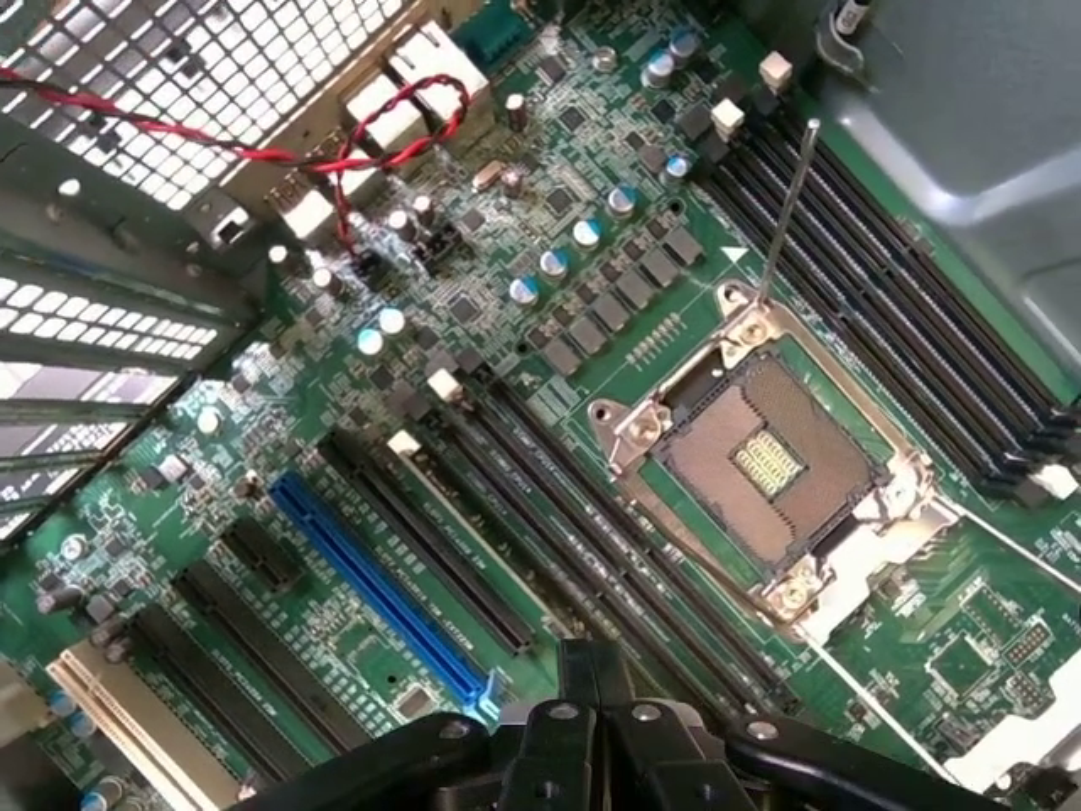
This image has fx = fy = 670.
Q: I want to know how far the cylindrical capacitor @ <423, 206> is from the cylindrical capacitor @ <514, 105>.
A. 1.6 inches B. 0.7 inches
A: A
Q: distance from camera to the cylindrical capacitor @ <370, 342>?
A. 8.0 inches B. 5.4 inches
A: A
